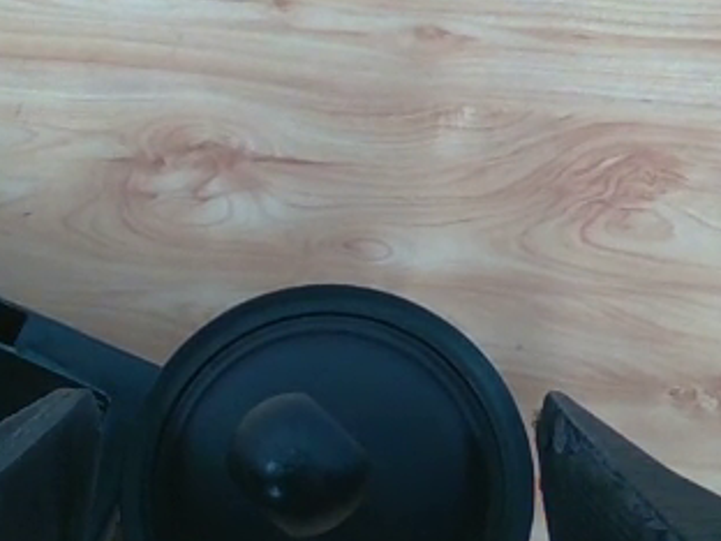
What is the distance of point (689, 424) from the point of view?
0.253 m

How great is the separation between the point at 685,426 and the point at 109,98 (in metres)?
0.182

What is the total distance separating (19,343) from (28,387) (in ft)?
0.255

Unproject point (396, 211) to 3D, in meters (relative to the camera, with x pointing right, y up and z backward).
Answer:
(0.010, 0.016, -0.272)

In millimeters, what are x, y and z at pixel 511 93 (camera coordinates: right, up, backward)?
(42, 50, -280)

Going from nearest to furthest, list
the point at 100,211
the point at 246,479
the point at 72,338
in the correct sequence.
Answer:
the point at 246,479 → the point at 72,338 → the point at 100,211

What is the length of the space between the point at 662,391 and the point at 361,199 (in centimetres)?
9.4

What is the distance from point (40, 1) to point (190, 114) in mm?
61

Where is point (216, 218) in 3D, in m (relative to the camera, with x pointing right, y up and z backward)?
(-0.040, 0.014, -0.274)

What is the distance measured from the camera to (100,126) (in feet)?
0.931

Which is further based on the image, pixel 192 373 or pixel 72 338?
pixel 72 338

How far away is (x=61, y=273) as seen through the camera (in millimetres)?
272

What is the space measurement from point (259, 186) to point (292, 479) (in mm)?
157

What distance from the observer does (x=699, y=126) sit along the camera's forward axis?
10.84 inches

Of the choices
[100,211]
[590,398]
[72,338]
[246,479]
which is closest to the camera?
[246,479]

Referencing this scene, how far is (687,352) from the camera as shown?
25.8 centimetres

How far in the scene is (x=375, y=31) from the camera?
288mm

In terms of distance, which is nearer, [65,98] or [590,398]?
[590,398]

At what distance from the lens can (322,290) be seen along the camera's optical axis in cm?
15.1

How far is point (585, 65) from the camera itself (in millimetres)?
281

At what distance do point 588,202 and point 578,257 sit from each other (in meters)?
0.016

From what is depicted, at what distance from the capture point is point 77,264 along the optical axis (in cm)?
27.3

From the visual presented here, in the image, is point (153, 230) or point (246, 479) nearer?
point (246, 479)
